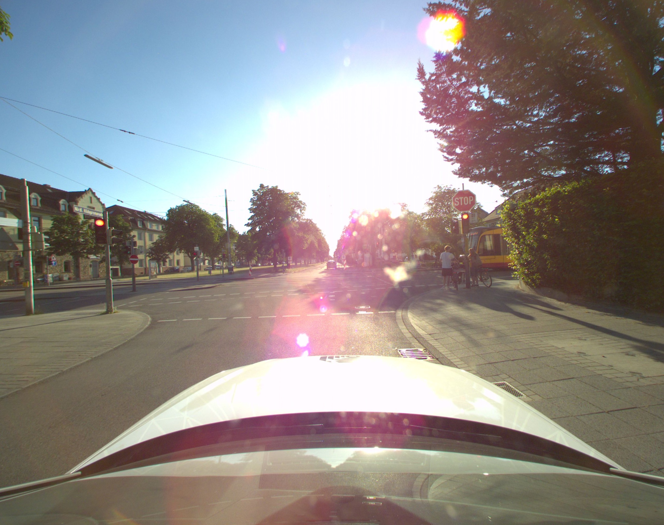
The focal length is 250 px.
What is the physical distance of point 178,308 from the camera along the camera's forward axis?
895 cm

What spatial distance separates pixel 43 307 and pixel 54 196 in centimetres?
5199

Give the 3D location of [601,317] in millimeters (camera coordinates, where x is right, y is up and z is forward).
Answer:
(5163, -1090, 4845)

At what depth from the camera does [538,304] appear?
625 centimetres

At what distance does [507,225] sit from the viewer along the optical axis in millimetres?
8637

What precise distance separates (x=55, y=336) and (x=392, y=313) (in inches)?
307

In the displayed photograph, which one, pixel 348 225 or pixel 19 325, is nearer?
pixel 19 325

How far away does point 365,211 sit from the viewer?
38153 mm

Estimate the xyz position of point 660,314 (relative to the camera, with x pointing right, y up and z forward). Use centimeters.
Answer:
(608, -99, 467)

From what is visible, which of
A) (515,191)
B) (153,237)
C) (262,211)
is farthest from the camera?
(153,237)

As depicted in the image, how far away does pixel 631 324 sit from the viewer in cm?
431

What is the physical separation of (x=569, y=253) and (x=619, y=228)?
1.34 meters

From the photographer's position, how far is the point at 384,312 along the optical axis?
23.3 ft

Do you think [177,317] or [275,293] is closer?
[177,317]

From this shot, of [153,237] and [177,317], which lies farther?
[153,237]

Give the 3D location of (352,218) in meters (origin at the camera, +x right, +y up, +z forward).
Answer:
(2.92, 7.89, 46.23)

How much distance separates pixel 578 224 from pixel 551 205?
814mm

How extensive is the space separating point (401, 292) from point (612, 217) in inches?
269

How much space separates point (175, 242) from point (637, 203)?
216ft

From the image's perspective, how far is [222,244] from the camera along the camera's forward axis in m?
65.1

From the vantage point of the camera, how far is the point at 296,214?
155 feet

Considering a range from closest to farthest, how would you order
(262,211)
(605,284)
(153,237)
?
(605,284) → (262,211) → (153,237)

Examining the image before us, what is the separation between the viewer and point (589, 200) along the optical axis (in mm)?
5417
